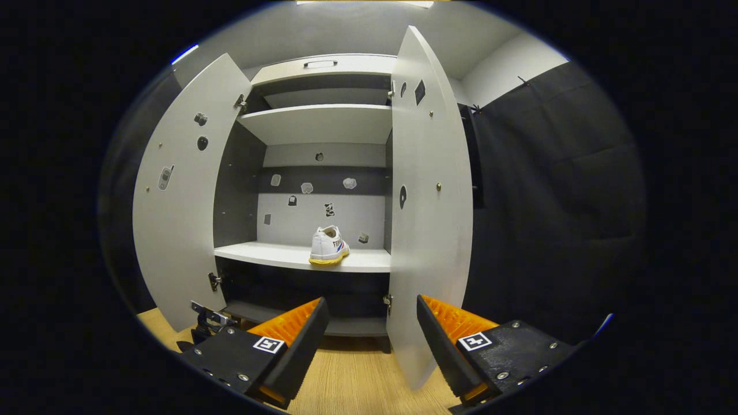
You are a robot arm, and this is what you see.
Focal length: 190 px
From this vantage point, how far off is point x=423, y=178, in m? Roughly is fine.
0.21 m
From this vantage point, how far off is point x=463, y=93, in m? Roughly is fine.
1.43 m
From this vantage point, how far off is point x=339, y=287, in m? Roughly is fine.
0.60 m
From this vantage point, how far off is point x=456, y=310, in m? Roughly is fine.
0.10 m
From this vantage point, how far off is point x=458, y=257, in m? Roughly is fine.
0.13 m
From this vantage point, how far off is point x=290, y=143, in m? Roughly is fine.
0.64 m
